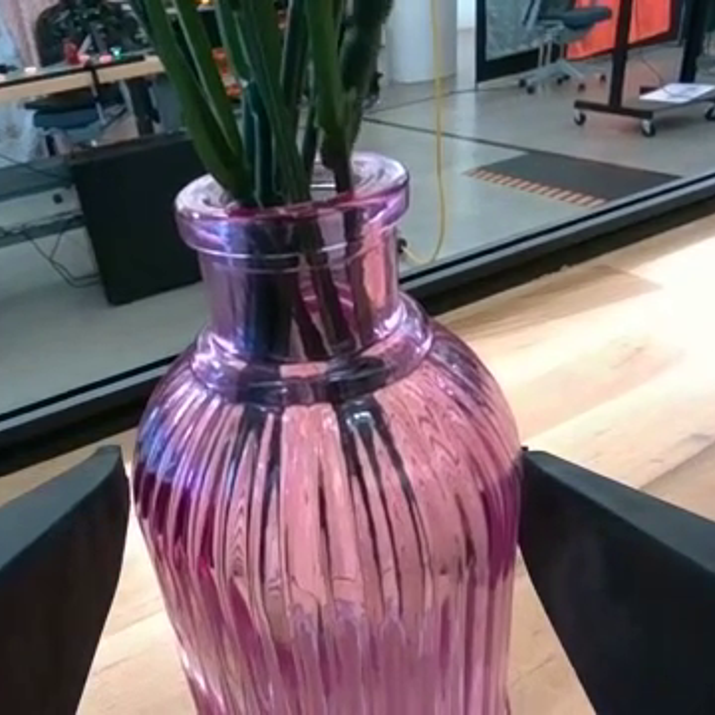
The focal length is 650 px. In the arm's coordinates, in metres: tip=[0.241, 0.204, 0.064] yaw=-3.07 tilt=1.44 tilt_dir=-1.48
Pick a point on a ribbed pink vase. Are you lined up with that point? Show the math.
Ribbed pink vase: pixel (316, 495)
Spot straight below the gripper: (323, 475)
Gap right in the picture ≈ -0.002 m
Gap up in the picture ≈ -0.021 m
Picture right, in the arm's axes = (cos(yaw), sin(yaw)) = (cos(-3.07), sin(-3.07)) = (-0.997, -0.072)
Picture up, in the arm's axes = (-sin(yaw), cos(yaw)) = (0.072, -0.997)
Move = gap right · picture right + gap up · picture up = -0.002 · (-0.997, -0.072) + (-0.021) · (0.072, -0.997) = (0.000, 0.021) m
Goal = tip + move = (0.241, 0.204) + (0.000, 0.021) = (0.241, 0.225) m
Distance to move = √(0.000² + 0.021²) = 0.021 m
Lined up (within 0.02 m)? 0.021 ≥ 0.02, so no
